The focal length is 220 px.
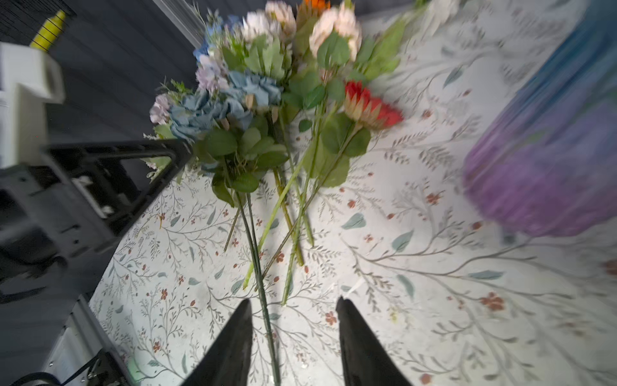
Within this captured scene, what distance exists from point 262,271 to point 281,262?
0.117 feet

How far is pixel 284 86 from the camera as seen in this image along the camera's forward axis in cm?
39.8

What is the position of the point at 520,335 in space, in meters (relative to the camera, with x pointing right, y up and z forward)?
(0.196, -0.121, 0.189)

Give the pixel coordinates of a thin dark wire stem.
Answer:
[256, 261]

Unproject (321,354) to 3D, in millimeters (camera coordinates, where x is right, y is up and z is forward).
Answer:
(29, -184, 255)

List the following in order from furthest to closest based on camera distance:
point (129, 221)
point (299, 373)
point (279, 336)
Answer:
point (279, 336) → point (299, 373) → point (129, 221)

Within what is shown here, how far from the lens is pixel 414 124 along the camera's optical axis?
11.79 inches

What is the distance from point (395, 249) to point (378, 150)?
13.0cm

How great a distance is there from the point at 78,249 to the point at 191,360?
0.924 feet

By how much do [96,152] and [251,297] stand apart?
26.0cm

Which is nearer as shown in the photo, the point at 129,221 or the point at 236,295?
the point at 129,221

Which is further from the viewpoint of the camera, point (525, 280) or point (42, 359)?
point (42, 359)

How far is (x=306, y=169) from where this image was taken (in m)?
0.33

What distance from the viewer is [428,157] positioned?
27.6 cm

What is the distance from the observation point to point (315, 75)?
33.0 cm

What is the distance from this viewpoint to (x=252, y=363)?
0.07 m

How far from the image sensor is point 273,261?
327mm

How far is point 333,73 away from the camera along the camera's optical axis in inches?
13.35
